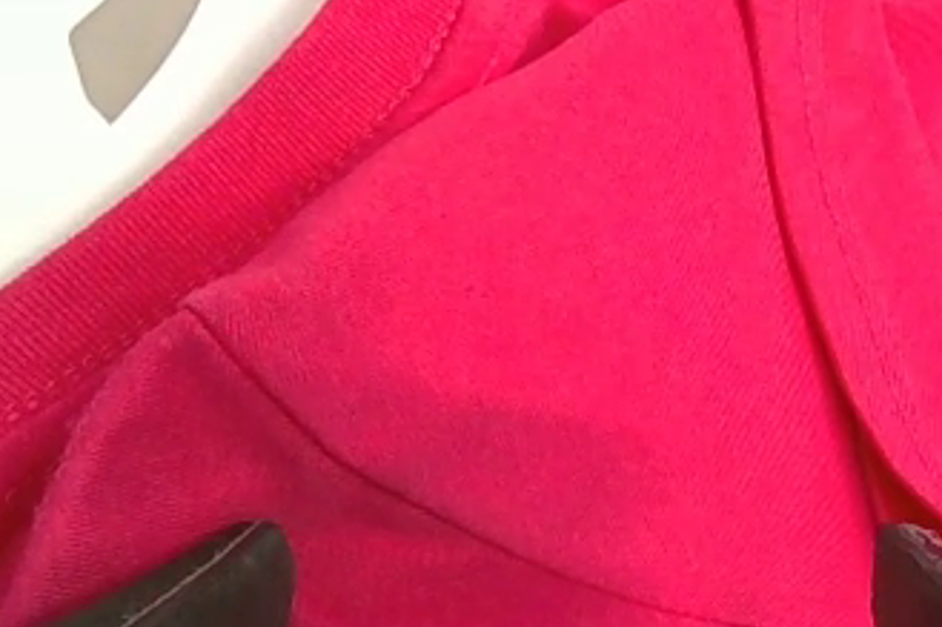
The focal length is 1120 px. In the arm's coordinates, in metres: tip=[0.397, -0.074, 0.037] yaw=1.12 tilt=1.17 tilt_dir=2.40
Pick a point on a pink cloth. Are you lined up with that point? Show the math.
Pink cloth: at (562, 387)
Spot straight below the gripper: (506, 559)
Gap right in the image ≈ 0.007 m
Gap up in the image ≈ 0.026 m
Image right, in the arm's axes = (cos(yaw), sin(yaw)) = (cos(1.12), sin(1.12)) = (0.436, 0.900)
Image up, in the arm's axes = (-sin(yaw), cos(yaw)) = (-0.900, 0.436)
Move = gap right × image right + gap up × image up = 0.007 × (0.436, 0.900) + 0.026 × (-0.900, 0.436) = (-0.020, 0.018) m
Goal = tip + move = (0.397, -0.074) + (-0.020, 0.018) = (0.377, -0.056) m
Distance to move = √((-0.020)² + 0.018²) = 0.027 m
Lined up (within 0.02 m)? 0.027 ≥ 0.02, so no
